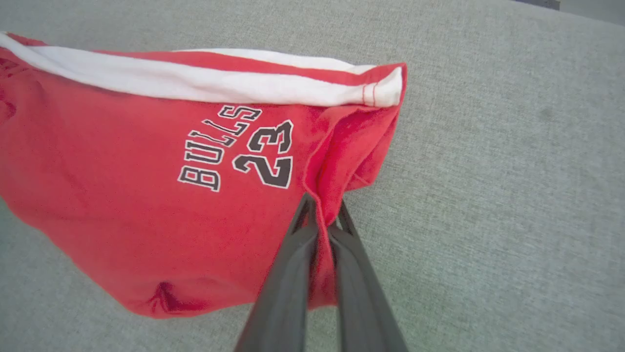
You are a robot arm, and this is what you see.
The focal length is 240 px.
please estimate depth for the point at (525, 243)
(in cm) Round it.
11 centimetres
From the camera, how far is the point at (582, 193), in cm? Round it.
12 centimetres
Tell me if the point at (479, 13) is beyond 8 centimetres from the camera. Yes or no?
yes
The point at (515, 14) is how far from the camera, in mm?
161 millimetres
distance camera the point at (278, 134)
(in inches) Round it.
5 inches
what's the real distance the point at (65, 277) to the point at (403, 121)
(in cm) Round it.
23 centimetres
